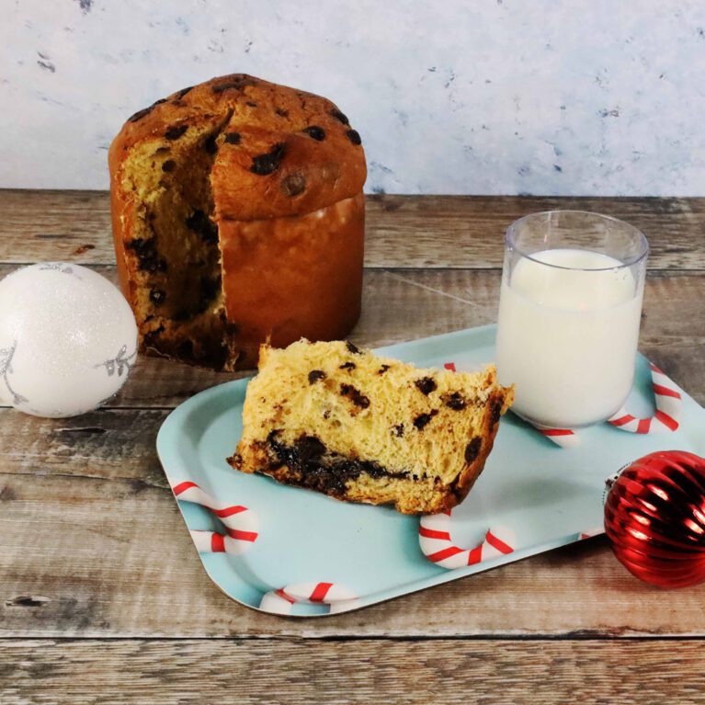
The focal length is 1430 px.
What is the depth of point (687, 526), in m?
0.597
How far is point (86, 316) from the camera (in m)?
0.699
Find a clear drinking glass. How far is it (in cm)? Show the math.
Pixel: (571, 315)
Edges: (562, 427), (578, 210)
Apparent size = √((578 - 562)² + (427 - 210)²) = 218 px
Physical size ≈ 10.6 cm
Depth = focal length × physical size / apparent size = 1430 × 10.6 / 218 = 69.5 cm
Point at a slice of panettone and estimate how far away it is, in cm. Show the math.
Pixel: (369, 426)
Edges: (244, 412), (493, 439)
Apparent size = √((493 - 244)² + (439 - 412)²) = 250 px
Physical size ≈ 11.9 cm
Depth = focal length × physical size / apparent size = 1430 × 11.9 / 250 = 68.1 cm
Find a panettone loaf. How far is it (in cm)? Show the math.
Pixel: (239, 220)
Edges: (231, 369), (244, 76)
Apparent size = √((244 - 231)² + (369 - 76)²) = 293 px
Physical size ≈ 15.6 cm
Depth = focal length × physical size / apparent size = 1430 × 15.6 / 293 = 76.1 cm
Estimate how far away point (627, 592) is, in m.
0.630
